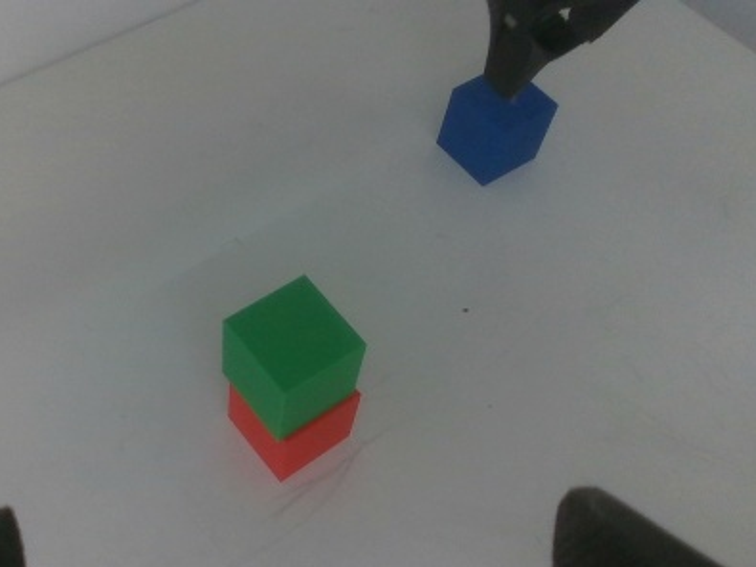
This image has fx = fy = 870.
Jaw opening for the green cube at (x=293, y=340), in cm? roughly 6.5 cm
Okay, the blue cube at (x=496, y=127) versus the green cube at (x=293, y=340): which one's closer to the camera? the green cube
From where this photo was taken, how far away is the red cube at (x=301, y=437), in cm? roughly 44.6 cm
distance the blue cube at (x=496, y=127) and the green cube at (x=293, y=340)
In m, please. roughly 0.267 m
